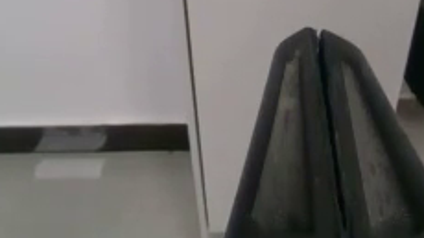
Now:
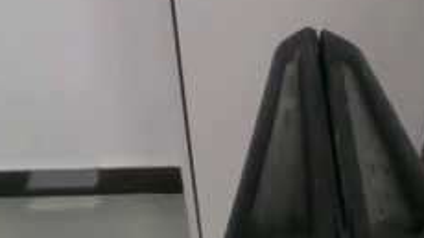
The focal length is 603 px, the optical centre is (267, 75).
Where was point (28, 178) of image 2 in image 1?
[41, 134]
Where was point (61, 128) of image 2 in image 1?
[72, 85]
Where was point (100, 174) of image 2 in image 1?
[109, 131]
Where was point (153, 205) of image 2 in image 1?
[161, 163]
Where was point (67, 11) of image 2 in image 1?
out of view
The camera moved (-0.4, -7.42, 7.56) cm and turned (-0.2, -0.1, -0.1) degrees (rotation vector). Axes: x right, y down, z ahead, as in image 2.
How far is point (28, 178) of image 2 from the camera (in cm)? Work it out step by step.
Same point in image 1: (41, 134)
Lens distortion: small
With the camera's turn undone = (41, 134) rotated by (0.2, 0.1, 0.1) degrees = (42, 131)
Parallax in y = 131 − 178 = -47 px
Pixels from centre = 131 − 75 = 56 px
Depth = (focal length × move down − pixels from centre × move ahead) / parallax = (603 × (-7.42) − 56 × 7.56) / (-47) = (-4474.26 − 423.36) / (-47) = -4897.62 / (-47) = 104.2 cm
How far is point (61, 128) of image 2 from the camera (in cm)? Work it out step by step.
Same point in image 1: (72, 85)
Lens distortion: small
With the camera's turn undone = (72, 85) rotated by (0.2, 0.1, 0.1) degrees = (73, 83)
Parallax in y = 83 − 128 = -45 px
Pixels from centre = 83 − 75 = 8 px
Depth = (focal length × move down − pixels from centre × move ahead) / parallax = (603 × (-7.42) − 8 × 7.56) / (-45) = (-4474.26 − 60.48) / (-45) = -4534.74 / (-45) = 100.8 cm
